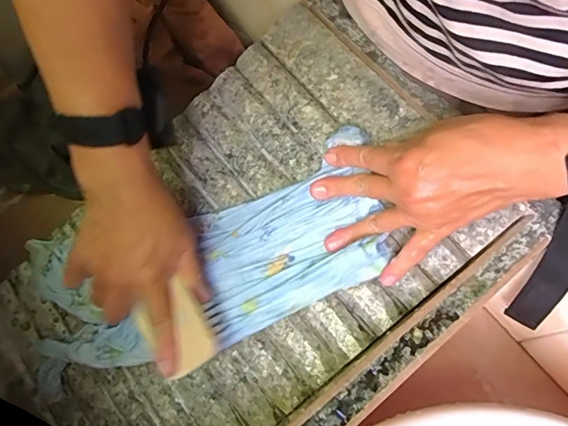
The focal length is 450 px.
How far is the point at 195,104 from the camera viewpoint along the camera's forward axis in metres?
0.472

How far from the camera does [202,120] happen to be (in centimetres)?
46.7

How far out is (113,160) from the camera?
0.345 meters

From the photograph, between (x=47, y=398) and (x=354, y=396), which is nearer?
(x=354, y=396)

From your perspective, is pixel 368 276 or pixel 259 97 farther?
pixel 259 97

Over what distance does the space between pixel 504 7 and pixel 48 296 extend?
46.6 centimetres

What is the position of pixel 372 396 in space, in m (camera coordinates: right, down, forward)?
(0.066, 0.138, 0.337)

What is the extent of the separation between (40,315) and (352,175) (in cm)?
35.4

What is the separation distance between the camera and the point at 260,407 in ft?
1.333

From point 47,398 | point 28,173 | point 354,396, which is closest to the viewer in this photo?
point 354,396

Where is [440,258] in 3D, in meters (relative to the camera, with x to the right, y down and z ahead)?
(0.136, 0.039, 0.389)

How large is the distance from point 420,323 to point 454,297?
0.118 feet

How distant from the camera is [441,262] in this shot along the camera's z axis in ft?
1.277

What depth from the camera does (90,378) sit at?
45.2cm

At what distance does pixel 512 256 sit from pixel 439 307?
79 mm

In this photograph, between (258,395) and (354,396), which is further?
(258,395)

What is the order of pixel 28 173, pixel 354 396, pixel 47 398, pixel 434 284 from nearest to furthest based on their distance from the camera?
pixel 354 396 → pixel 434 284 → pixel 47 398 → pixel 28 173

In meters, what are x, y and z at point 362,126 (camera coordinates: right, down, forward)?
(0.074, -0.082, 0.426)

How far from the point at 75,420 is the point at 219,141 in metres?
0.311

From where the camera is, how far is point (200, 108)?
470 millimetres

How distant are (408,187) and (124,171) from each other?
0.220m

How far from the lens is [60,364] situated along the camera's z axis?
45.1 cm

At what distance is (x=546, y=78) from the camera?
0.314m
